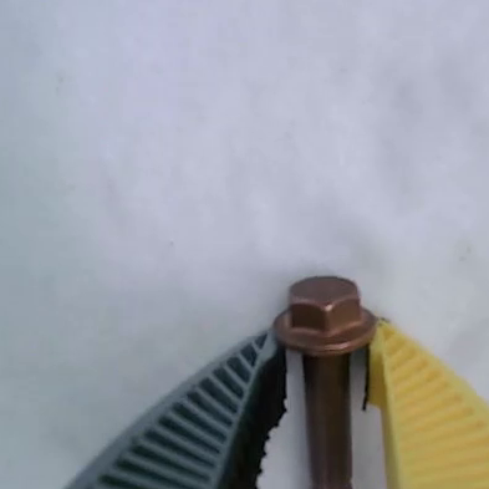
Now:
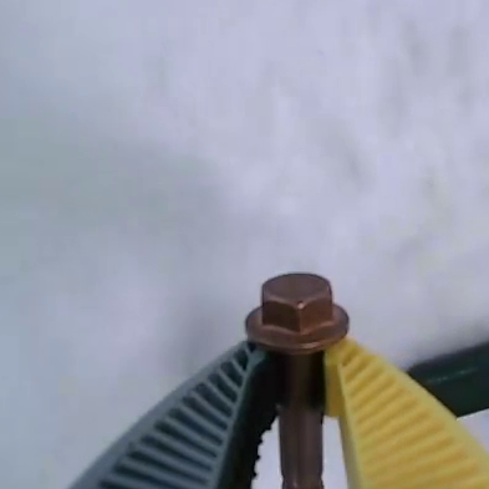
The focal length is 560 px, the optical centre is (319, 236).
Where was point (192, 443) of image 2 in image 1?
on the gripper
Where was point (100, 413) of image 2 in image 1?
out of view
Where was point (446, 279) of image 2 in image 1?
out of view
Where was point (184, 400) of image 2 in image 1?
on the gripper
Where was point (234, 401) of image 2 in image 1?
on the gripper
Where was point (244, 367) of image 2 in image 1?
on the gripper
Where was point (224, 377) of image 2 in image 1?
on the gripper
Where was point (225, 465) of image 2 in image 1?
on the gripper
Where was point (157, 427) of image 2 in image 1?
on the gripper
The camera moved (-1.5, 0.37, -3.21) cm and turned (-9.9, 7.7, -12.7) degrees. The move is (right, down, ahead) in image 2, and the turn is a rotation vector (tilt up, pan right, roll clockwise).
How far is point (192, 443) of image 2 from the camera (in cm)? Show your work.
Match in image 1: it moves with the camera, so can't triangulate
Depth ≈ 9.2 cm
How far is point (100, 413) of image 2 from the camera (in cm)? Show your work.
Match in image 1: out of view, so can't triangulate
Depth ≈ 18.0 cm
